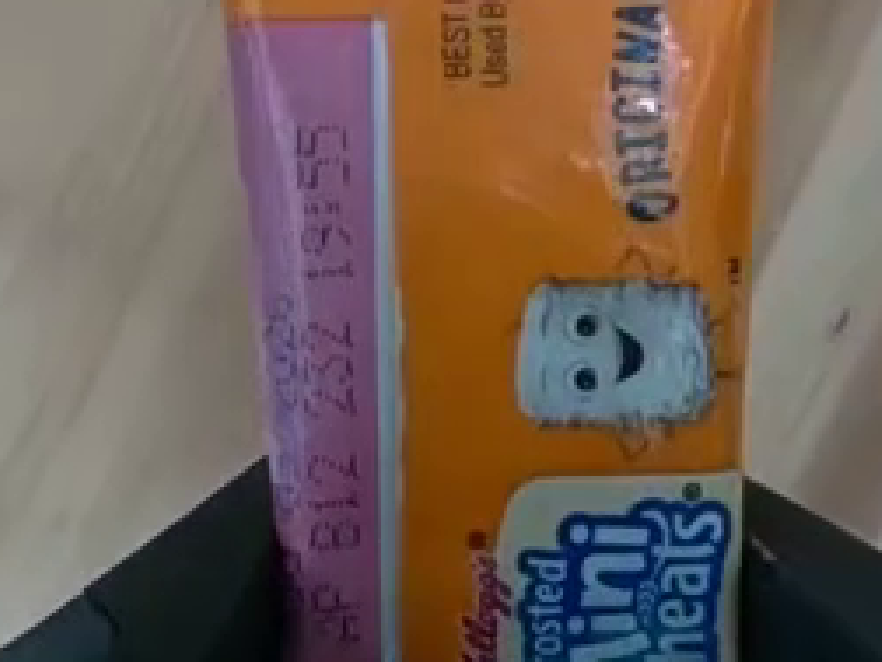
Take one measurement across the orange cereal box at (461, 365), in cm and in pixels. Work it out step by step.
Physical size ≈ 3.5 cm
Opposite edges: (262, 378), (744, 348)
Apparent size = √((744 - 262)² + (378 - 348)²) = 483 px
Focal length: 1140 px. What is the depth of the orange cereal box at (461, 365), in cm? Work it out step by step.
Depth = focal length × physical size / apparent size = 1140 × 3.5 / 483 = 8.3 cm
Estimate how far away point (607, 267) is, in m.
0.08
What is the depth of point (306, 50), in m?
0.08
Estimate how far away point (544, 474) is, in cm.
8.2
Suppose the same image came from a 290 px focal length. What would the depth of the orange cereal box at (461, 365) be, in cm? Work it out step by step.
Depth = focal length × physical size / apparent size = 290 × 3.5 / 483 = 2.1 cm
